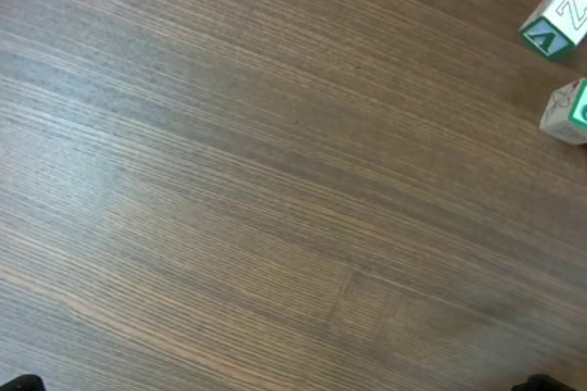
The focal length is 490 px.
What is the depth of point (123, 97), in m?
0.313
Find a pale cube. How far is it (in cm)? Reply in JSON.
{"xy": [560, 21], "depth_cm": 30.4}
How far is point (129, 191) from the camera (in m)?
0.313
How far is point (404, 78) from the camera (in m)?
0.328
